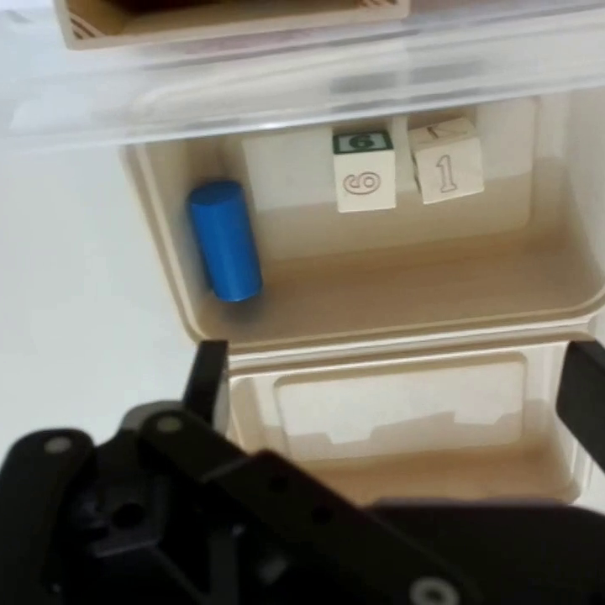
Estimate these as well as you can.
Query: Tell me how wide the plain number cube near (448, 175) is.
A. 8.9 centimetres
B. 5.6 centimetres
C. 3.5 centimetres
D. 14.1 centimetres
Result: C.
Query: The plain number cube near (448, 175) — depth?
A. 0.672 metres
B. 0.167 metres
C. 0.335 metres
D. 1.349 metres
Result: C.
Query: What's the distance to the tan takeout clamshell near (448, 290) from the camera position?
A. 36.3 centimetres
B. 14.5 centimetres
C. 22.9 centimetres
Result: A.
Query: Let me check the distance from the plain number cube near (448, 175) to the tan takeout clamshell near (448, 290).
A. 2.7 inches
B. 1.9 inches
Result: A.
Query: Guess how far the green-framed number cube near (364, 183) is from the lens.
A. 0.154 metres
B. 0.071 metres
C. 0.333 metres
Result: C.
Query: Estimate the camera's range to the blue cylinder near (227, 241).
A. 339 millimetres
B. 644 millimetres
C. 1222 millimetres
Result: A.
